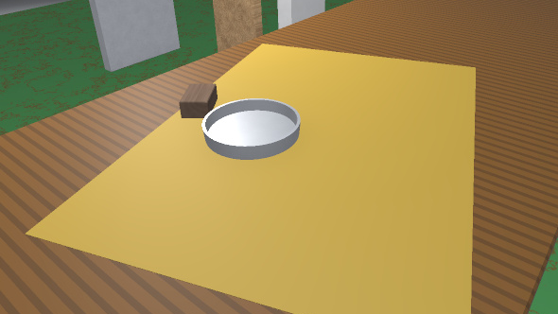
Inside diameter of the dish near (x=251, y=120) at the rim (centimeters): 9.8
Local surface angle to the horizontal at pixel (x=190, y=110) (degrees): 90
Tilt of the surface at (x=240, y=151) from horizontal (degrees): 85
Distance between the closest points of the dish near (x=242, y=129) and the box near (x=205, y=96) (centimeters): 1.1
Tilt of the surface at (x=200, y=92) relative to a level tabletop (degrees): 0
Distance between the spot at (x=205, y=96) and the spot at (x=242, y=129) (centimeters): 6.6
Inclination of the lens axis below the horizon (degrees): 34
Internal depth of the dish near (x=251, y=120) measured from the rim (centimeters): 1.4
